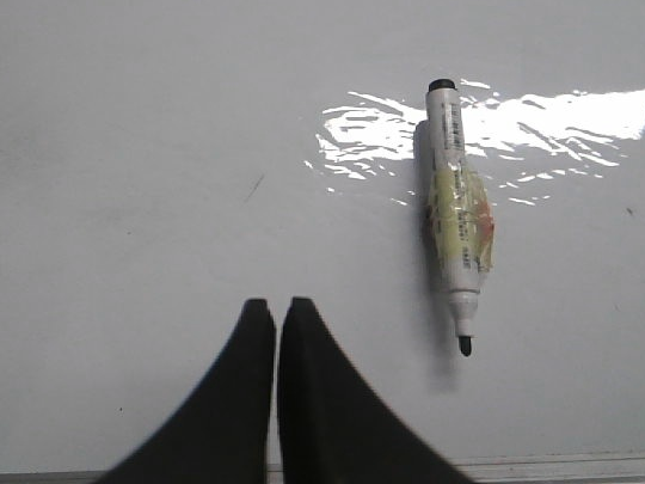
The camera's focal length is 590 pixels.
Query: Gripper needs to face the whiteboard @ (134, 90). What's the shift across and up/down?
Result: 7.6 cm left; 0.1 cm up
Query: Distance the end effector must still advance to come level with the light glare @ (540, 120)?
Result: 19.7 cm
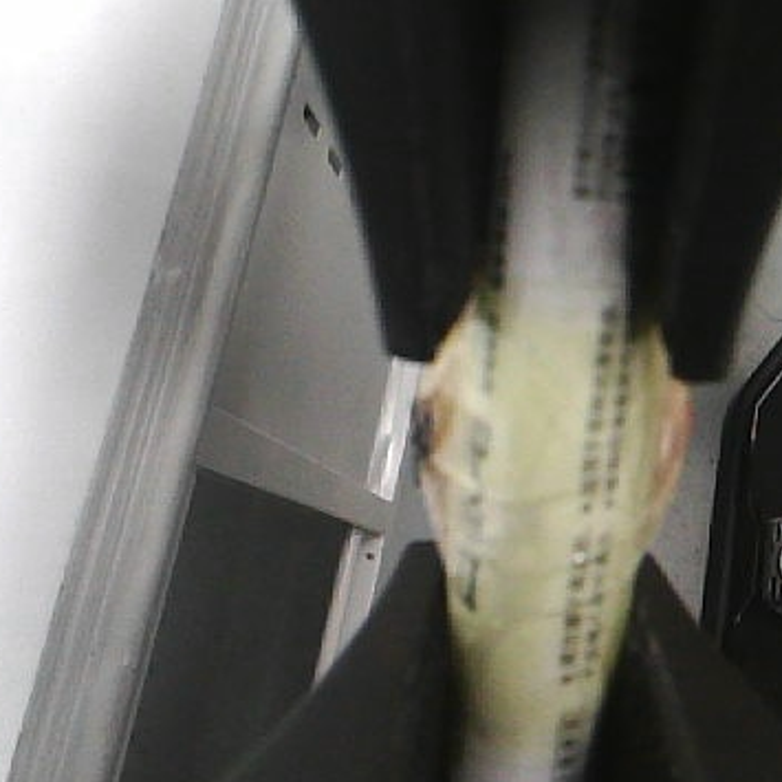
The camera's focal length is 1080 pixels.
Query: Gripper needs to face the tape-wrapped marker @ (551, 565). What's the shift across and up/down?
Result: 0.2 cm right; 2.0 cm up
